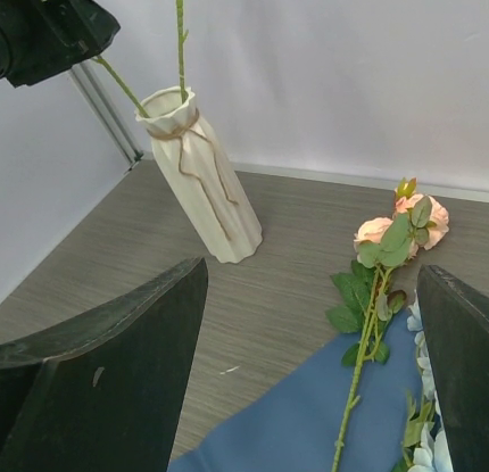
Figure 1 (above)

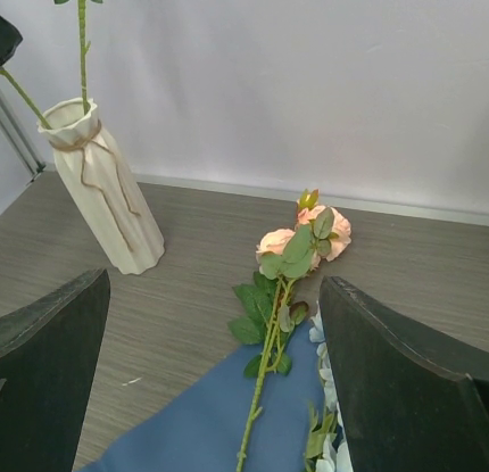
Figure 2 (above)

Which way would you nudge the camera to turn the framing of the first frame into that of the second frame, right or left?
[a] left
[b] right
[b]
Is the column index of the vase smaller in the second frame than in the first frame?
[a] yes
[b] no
[a]
